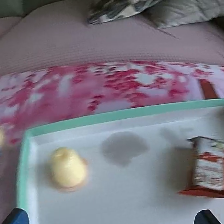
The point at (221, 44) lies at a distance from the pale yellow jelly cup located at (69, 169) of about 0.46 meters.
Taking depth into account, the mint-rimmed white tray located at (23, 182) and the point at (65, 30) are 0.40 meters apart.
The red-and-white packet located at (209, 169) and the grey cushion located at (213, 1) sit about 0.44 meters from each other.
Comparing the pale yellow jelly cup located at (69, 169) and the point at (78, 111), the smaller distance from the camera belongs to the pale yellow jelly cup located at (69, 169).
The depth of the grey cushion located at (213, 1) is 0.40 meters.
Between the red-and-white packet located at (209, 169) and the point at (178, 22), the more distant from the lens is the point at (178, 22).
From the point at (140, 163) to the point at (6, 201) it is 0.16 meters.
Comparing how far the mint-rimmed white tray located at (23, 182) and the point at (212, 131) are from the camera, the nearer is the mint-rimmed white tray located at (23, 182).
